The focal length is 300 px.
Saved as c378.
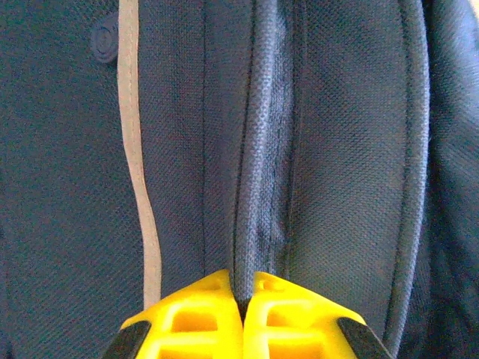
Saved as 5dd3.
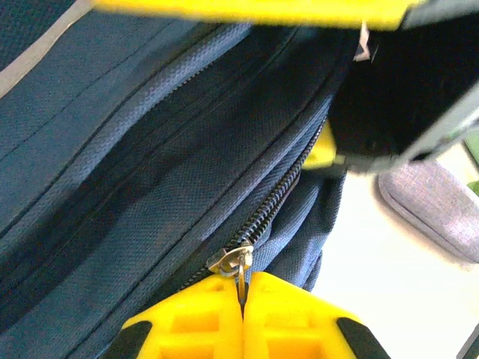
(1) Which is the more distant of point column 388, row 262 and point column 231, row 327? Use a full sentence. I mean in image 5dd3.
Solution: From the camera's viewpoint, the farther of point column 388, row 262 and point column 231, row 327 is point column 388, row 262.
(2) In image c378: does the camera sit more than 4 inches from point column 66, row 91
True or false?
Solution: true
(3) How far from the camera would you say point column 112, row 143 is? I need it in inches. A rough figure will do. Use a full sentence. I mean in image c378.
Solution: Relative to the camera, point column 112, row 143 sits at a depth of 5 inches.
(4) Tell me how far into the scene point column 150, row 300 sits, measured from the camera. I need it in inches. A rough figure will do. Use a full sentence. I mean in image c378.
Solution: From where the picture was taken, point column 150, row 300 is about 5 inches away.
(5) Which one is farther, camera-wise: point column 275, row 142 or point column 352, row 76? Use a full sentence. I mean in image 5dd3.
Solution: Ranking point column 275, row 142 and point column 352, row 76 by depth, the farther comes out as point column 352, row 76.
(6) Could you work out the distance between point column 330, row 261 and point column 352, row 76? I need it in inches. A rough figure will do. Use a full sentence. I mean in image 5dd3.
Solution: From point column 330, row 261 to point column 352, row 76 it is 7 inches.
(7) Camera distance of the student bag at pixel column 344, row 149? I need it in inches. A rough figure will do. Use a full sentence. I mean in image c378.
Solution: The range from the camera to the student bag at pixel column 344, row 149 is 3 inches.
